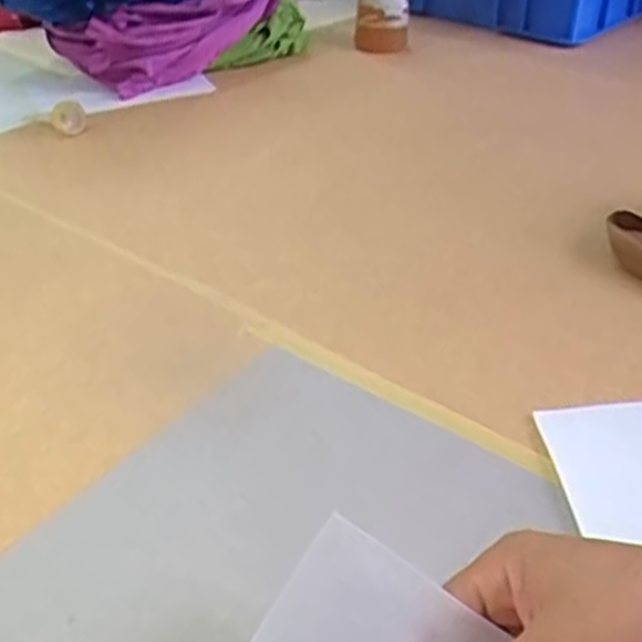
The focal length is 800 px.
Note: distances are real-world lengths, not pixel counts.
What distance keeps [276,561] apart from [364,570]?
0.248ft

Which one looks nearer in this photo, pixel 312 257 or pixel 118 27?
pixel 312 257

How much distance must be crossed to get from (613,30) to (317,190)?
1.894 ft

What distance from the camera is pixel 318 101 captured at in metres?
0.809

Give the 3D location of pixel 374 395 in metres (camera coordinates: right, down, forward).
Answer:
(0.030, 0.041, 0.446)

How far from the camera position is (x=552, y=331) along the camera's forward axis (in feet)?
1.604

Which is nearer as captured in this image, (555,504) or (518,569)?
(518,569)

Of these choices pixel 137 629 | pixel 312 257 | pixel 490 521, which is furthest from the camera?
pixel 312 257

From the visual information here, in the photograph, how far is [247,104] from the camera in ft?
2.629

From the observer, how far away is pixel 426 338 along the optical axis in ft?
1.611

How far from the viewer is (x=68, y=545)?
14.43 inches

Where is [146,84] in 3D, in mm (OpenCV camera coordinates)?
(-175, -237, 789)

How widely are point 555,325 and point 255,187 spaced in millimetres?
271

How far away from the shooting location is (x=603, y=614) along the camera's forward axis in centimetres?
25.8

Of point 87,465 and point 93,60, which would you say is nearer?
point 87,465

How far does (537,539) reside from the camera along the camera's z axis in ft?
0.976

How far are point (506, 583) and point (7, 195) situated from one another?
506mm

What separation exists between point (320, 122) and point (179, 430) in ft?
1.371

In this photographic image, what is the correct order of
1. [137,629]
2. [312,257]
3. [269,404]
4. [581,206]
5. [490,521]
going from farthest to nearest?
1. [581,206]
2. [312,257]
3. [269,404]
4. [490,521]
5. [137,629]

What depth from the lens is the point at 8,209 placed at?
2.018ft

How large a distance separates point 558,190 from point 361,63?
1.202 ft

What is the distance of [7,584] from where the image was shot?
1.152 feet

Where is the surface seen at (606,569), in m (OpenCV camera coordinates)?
(0.096, 0.083, 0.271)
